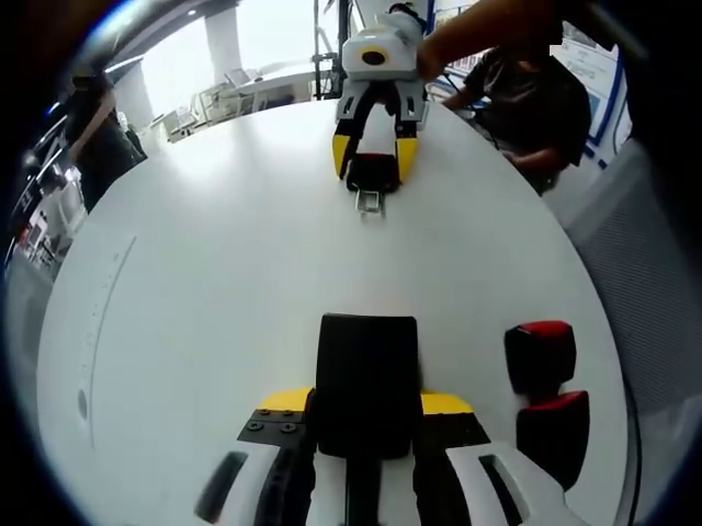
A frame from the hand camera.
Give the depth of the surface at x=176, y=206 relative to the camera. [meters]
0.229 meters.
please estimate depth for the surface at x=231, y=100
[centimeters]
232.2 centimeters.
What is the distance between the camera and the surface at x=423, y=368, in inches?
5.2 inches.
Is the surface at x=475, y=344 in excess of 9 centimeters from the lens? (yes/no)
Yes.
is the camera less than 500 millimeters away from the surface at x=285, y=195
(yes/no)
Yes.
